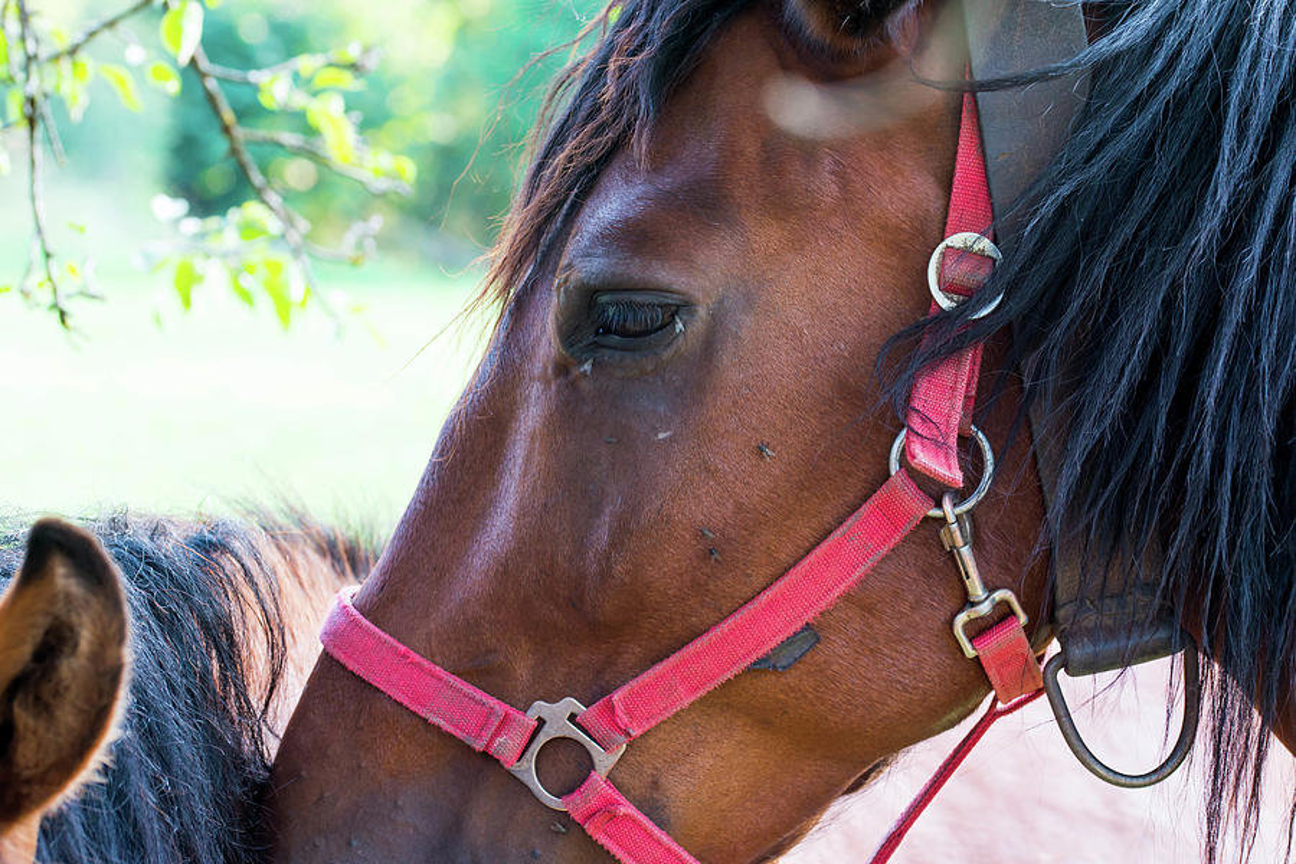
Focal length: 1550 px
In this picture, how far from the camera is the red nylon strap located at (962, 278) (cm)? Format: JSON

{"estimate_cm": 78.2}

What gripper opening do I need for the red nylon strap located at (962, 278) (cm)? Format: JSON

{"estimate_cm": 2.9}

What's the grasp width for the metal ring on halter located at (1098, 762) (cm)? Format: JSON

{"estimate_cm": 7.1}

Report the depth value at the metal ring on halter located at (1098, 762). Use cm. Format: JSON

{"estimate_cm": 80.0}

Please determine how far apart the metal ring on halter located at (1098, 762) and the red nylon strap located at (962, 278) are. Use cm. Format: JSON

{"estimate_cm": 25.9}

